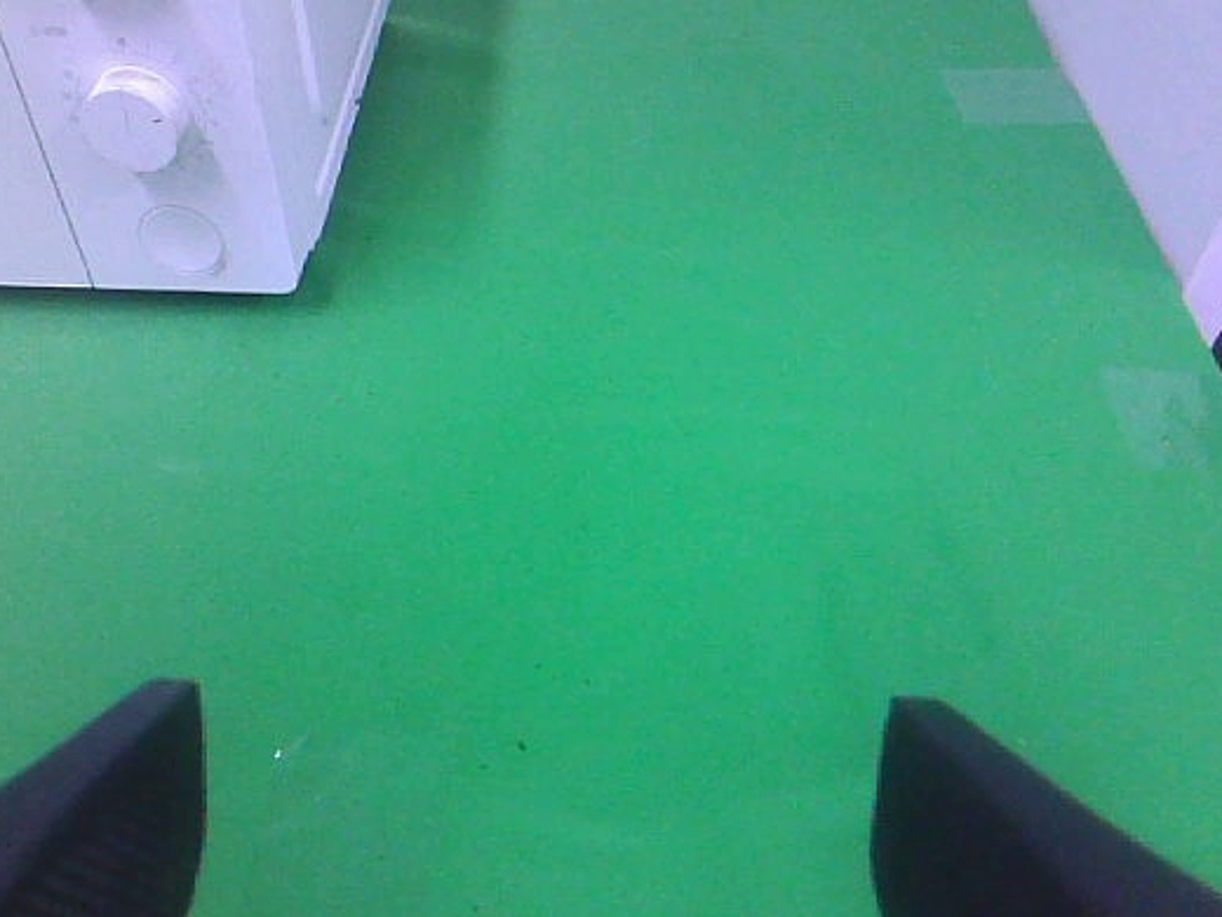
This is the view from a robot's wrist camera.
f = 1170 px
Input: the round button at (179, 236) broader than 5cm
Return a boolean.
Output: False
